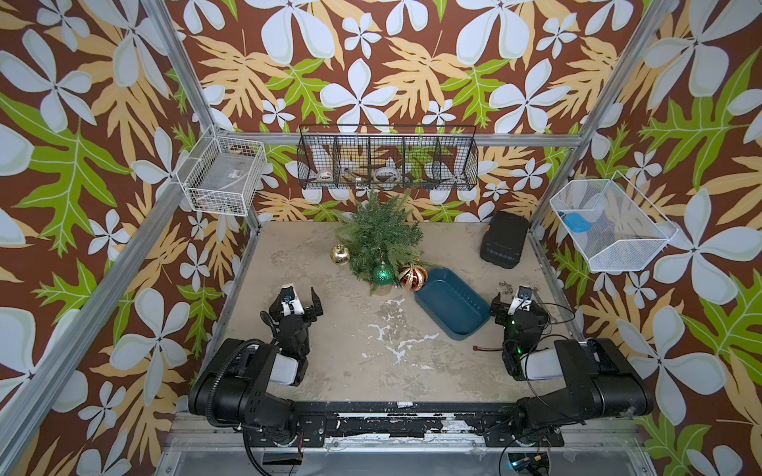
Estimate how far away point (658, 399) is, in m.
0.700
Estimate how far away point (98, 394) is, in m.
0.556
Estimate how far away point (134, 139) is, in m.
0.645
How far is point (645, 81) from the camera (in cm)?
74.9
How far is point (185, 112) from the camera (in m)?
0.825
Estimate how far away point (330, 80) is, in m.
0.828
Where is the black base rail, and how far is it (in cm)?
(316, 424), 76.3 cm
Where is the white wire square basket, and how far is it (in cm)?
(224, 175), 87.5 cm
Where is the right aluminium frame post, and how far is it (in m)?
(649, 25), 0.716 m
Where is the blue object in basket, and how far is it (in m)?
(576, 222), 0.877 m
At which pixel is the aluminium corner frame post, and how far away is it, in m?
(162, 204), 0.707 m
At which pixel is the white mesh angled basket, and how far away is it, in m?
(626, 231), 0.795 m
